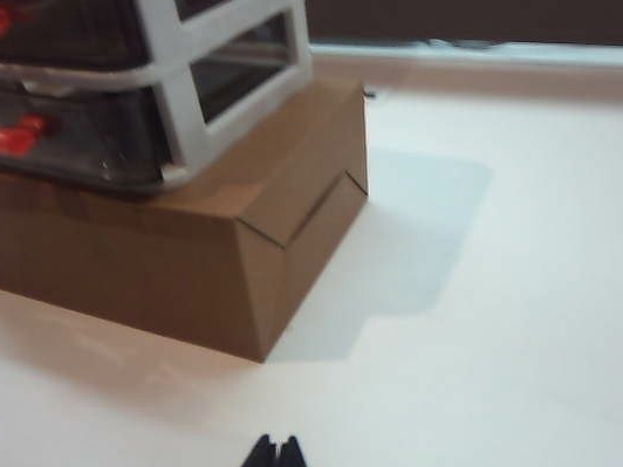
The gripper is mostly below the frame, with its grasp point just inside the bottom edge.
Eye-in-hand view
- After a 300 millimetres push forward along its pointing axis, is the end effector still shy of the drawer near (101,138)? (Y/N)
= N
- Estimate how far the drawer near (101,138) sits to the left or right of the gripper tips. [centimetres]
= 9.3 to the left
